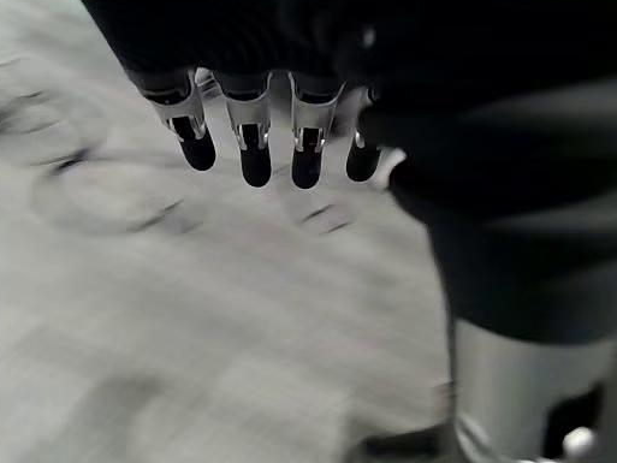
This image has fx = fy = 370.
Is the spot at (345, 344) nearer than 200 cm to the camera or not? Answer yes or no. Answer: yes
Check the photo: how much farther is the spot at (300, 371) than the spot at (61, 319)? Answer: 9.2 cm
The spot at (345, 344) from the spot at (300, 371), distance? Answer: 9.2 cm
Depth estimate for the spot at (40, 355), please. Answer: 45.6 cm
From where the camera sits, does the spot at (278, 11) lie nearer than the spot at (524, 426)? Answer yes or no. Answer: yes
